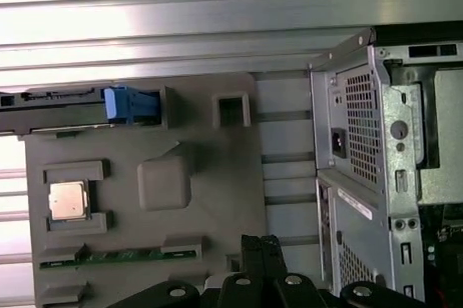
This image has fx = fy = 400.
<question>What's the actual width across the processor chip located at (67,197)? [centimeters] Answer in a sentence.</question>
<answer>The width across the processor chip located at (67,197) works out to 3.4 cm.</answer>
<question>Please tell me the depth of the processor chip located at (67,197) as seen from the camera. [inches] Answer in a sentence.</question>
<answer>From the viewpoint of this photo, the processor chip located at (67,197) is 13.8 in away.</answer>
